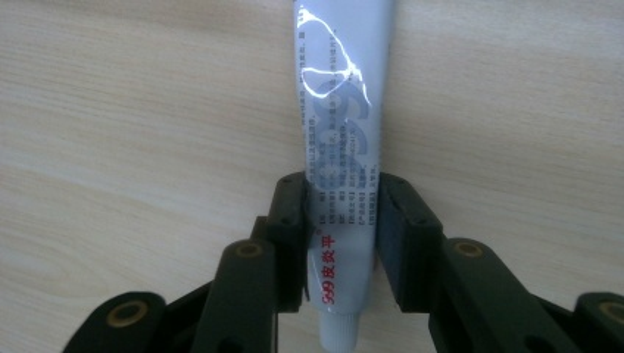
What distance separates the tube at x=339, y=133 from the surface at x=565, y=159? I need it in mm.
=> ~75 mm
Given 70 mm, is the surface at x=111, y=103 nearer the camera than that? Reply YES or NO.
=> NO
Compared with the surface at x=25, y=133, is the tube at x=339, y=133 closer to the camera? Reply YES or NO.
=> YES
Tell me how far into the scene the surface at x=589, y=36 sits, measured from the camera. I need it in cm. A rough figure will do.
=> ~9 cm
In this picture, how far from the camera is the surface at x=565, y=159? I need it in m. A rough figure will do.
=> ~0.10 m
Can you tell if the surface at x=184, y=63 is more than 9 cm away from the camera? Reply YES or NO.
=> YES
